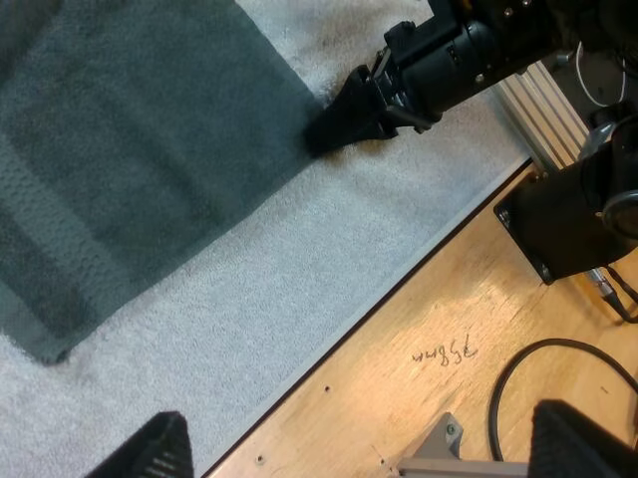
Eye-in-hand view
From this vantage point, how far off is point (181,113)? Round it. 43 cm
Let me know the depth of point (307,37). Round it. 50 cm
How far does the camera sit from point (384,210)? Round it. 50 cm
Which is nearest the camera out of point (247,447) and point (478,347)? Point (247,447)
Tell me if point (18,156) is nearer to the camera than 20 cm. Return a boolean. False
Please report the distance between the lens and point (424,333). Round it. 49 cm
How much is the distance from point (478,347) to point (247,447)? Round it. 22 cm
